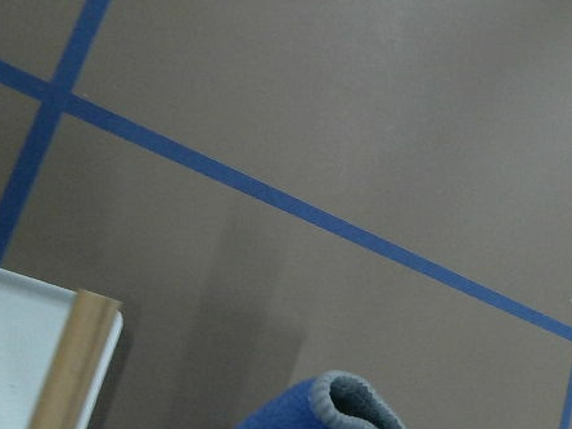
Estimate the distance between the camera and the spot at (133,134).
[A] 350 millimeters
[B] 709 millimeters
A
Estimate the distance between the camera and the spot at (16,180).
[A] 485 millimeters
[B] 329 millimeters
B
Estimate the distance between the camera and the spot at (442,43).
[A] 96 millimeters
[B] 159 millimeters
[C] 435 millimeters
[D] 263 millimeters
C
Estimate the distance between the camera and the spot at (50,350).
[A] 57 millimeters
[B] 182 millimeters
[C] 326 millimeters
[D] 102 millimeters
C
